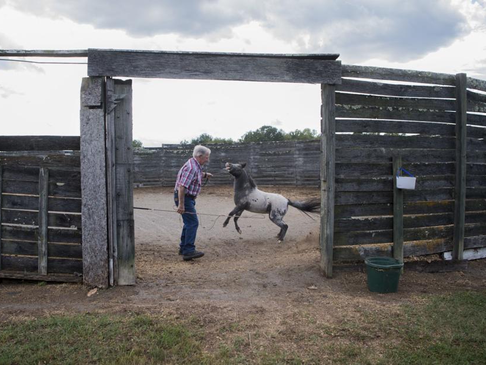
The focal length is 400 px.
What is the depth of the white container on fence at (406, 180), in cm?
548.0
